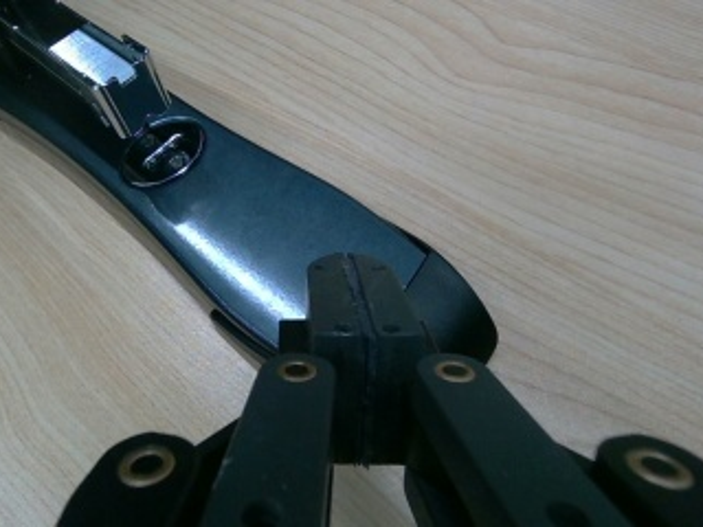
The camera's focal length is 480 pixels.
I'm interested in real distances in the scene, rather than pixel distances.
How far does the spot at pixel (110, 163) sit from the spot at pixel (447, 137)? A rough figure will do.
~4 inches

In three-dimensional space, how far apart are the spot at pixel (374, 104) and the spot at pixel (451, 306)? A rough figure will do.
~3 inches

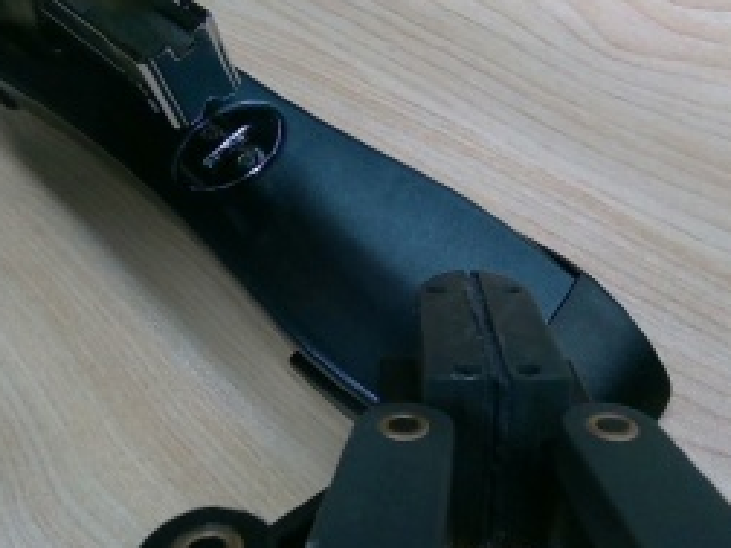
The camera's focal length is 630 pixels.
How far does the spot at pixel (616, 500) sit from the spot at pixel (430, 59)? A rough figure will do.
~6 inches

In three-dimensional space, how far apart are the spot at pixel (480, 207) and the spot at pixel (79, 71)? A rough figure will do.
~4 inches

